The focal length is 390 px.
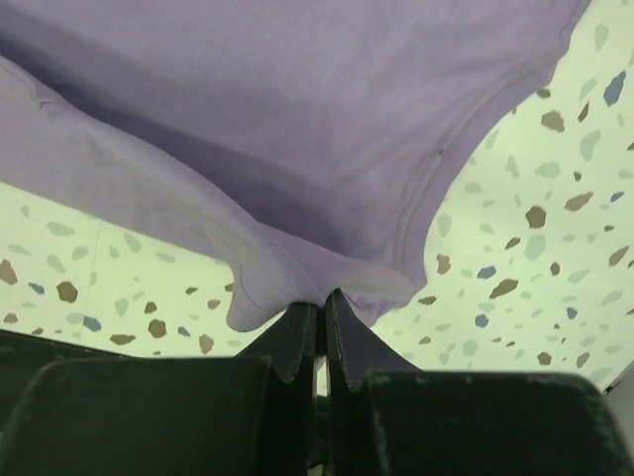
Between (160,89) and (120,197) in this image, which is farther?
(120,197)

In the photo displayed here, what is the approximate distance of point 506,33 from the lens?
239 millimetres

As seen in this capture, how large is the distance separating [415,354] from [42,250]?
31.1cm

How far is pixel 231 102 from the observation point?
0.790 feet

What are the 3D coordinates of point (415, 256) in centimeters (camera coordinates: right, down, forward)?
(7.0, 0.9, 30.3)

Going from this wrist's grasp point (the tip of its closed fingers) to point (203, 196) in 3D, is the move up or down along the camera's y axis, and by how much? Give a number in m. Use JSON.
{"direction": "up", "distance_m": 0.044}

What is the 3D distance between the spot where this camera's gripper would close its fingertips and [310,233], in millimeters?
140

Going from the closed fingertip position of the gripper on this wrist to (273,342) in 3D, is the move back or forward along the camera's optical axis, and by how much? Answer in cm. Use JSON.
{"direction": "back", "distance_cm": 6.2}

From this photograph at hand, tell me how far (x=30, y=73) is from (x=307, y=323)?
0.757ft

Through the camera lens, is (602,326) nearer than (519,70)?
No

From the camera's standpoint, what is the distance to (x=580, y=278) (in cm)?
33.7

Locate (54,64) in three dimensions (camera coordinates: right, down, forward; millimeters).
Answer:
(-155, -103, 221)

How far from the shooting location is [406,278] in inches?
12.20

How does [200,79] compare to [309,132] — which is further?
[309,132]

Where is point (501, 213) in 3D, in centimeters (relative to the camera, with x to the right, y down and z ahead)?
(13.6, -2.3, 29.8)

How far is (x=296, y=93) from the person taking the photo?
242 millimetres

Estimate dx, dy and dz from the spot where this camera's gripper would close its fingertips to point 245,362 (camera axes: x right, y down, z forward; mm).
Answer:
(-6, -8, -115)

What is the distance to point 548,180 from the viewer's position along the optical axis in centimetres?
28.9

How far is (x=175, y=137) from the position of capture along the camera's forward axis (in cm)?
24.6

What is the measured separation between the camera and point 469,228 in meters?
0.301

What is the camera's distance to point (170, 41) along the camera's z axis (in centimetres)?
22.2

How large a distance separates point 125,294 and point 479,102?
0.949ft

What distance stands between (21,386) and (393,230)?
0.330m

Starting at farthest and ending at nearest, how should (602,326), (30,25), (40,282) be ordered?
(602,326) > (40,282) > (30,25)

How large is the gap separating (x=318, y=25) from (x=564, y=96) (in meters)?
0.172

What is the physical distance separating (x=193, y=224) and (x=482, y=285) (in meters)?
0.236

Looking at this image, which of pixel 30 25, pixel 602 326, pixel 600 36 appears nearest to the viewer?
pixel 30 25
